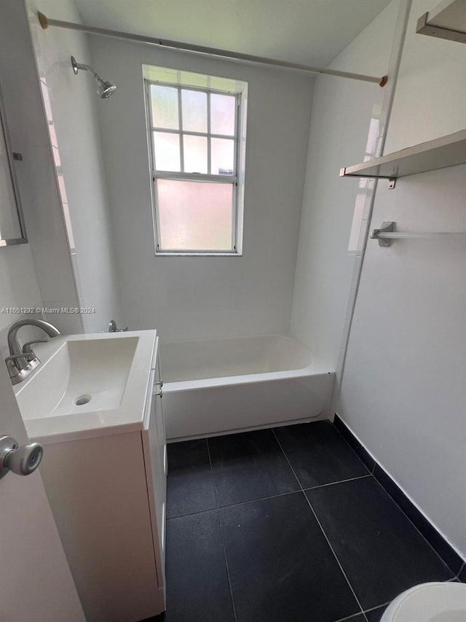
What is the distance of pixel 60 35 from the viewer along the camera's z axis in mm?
1140

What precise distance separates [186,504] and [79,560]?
61 cm

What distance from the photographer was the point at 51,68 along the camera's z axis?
104cm

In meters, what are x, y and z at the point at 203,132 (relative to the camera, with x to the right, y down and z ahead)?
(-0.23, -1.39, 1.95)

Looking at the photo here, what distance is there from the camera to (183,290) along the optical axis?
2172 mm

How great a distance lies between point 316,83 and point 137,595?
9.81 feet

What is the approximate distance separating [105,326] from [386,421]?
5.72ft

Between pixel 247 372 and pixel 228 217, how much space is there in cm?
142

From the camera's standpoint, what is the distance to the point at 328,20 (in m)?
1.34

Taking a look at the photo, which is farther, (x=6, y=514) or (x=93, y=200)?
(x=93, y=200)

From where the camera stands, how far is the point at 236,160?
206 cm

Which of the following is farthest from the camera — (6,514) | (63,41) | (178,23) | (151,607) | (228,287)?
(228,287)

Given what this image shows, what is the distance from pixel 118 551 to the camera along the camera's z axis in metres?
0.77

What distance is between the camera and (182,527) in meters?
1.17

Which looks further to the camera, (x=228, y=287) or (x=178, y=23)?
(x=228, y=287)

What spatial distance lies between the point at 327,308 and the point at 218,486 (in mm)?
1354

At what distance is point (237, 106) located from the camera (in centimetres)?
195

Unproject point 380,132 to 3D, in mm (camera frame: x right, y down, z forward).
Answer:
(774, -936, 1309)

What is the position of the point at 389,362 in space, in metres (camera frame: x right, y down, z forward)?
(0.83, 0.27, 1.31)

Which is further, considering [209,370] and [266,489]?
[209,370]

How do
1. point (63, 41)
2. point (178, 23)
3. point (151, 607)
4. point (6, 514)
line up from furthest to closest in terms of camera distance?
point (178, 23)
point (63, 41)
point (151, 607)
point (6, 514)

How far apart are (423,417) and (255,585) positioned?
996 millimetres

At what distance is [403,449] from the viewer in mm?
1248
